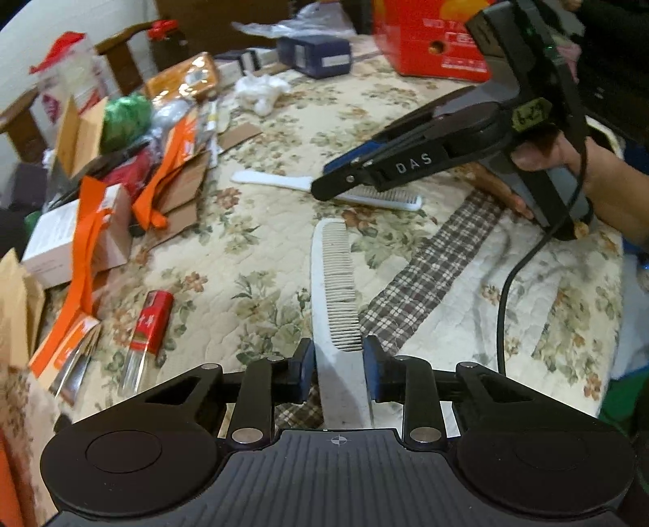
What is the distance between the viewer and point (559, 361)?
150mm

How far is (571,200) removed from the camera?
0.161 metres

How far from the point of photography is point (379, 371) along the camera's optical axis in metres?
0.103

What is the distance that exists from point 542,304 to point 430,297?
0.275 ft

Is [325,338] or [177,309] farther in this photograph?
[177,309]

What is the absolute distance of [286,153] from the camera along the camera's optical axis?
28.2cm

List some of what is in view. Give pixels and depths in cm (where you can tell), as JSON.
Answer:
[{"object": "grey comb", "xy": [333, 279]}, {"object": "red fruit box", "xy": [429, 39], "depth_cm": 32.1}, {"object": "floral tablecloth", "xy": [264, 259], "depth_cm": 21.0}]

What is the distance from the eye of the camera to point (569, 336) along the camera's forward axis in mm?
158

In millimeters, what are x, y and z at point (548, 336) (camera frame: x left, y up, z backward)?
(-138, -41, -160)

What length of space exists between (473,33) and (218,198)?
0.252m

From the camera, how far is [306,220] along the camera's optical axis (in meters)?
0.229

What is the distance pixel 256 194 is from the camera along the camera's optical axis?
251 mm

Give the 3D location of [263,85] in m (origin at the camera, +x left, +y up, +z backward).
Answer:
(0.090, 0.233, -0.313)

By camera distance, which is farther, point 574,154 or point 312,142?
point 312,142

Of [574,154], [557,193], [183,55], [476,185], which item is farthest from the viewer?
[183,55]

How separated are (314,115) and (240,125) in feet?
0.303

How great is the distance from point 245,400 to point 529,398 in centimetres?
7.9

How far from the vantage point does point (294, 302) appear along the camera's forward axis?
7.44 inches
